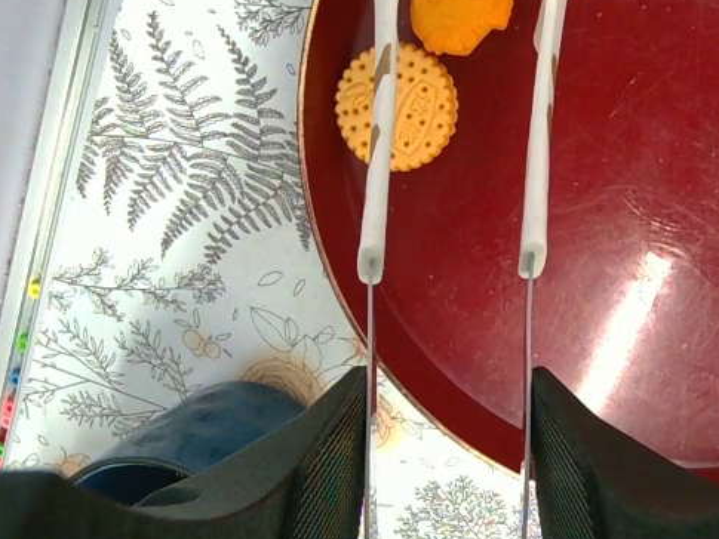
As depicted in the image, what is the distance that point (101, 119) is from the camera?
29.6 centimetres

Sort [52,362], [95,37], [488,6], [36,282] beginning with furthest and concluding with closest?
1. [36,282]
2. [52,362]
3. [95,37]
4. [488,6]

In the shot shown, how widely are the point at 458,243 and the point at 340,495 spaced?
17.6 cm

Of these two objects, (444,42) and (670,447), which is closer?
(444,42)

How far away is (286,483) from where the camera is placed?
0.081m

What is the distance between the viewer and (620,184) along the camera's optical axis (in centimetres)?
24.2

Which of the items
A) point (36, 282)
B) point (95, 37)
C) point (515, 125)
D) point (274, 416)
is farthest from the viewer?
point (36, 282)

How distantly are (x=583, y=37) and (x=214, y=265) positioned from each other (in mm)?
183

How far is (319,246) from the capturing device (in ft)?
0.830

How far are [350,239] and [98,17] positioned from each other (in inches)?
5.68

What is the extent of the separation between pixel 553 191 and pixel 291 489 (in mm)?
200

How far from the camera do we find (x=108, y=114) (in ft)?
0.968

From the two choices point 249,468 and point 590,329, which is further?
point 590,329

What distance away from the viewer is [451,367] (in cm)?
27.4

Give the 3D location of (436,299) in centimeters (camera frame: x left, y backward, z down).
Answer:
(-3.4, -27.0, 1.3)

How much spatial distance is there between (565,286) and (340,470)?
0.596 ft

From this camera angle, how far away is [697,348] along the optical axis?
246mm

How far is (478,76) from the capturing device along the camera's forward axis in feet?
0.812

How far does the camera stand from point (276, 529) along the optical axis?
0.067 meters

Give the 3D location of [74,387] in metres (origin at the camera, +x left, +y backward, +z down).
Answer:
(0.135, -0.329, 0.057)

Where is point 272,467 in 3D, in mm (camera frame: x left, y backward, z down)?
(11, -88, 27)

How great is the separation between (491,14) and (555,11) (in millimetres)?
38
